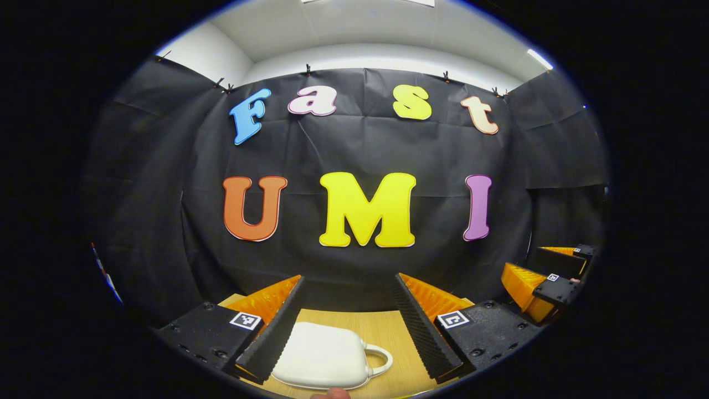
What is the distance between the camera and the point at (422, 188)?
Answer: Around 58.6 cm.
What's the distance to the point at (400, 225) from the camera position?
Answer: Around 58.2 cm.
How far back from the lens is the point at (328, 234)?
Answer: Around 57.4 cm.
